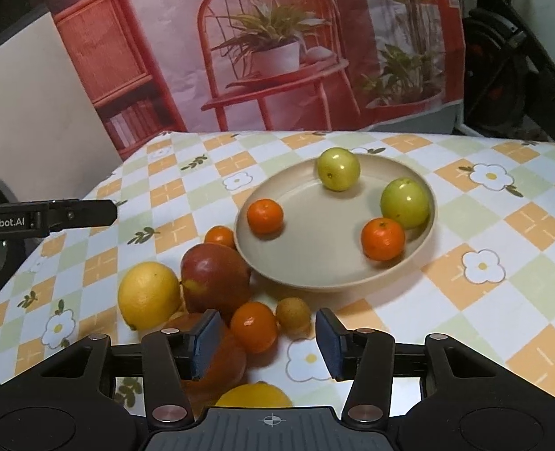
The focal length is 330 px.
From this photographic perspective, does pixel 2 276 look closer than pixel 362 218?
No

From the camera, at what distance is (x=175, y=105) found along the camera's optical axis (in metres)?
0.86

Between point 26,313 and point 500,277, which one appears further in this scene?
point 26,313

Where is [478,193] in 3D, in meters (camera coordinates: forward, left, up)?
(0.313, -0.218, 0.037)

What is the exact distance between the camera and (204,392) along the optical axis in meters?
0.20

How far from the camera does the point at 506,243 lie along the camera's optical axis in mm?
254

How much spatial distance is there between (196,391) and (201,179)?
34.2 centimetres

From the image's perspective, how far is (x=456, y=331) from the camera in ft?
0.70

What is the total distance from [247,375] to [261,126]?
0.85 m

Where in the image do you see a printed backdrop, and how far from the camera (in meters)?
[261,38], 0.819 meters

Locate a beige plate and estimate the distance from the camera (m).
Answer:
(319, 265), 0.294 m

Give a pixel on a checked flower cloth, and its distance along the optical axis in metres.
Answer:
[528, 238], 0.249 metres

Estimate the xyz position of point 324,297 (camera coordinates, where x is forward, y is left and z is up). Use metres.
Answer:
(0.271, -0.039, -0.059)

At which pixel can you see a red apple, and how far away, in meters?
[214,276], 0.249 meters

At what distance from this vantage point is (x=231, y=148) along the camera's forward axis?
540mm

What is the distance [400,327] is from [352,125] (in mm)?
938

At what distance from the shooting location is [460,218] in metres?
0.29

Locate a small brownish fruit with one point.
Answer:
[293,316]

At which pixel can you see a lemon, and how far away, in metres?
(149, 294), 0.262 metres

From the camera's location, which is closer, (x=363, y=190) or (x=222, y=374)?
(x=222, y=374)

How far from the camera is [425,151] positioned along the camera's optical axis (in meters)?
0.40

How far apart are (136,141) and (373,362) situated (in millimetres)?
944

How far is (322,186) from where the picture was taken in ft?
1.24
